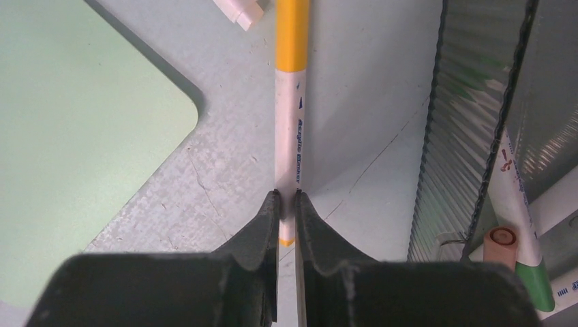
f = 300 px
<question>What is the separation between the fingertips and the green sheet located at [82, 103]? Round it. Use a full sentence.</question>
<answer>Measured at the fingertips, my distance to the green sheet located at [82, 103] is 11 cm.</answer>
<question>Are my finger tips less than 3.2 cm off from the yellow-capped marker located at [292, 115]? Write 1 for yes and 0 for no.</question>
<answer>0</answer>
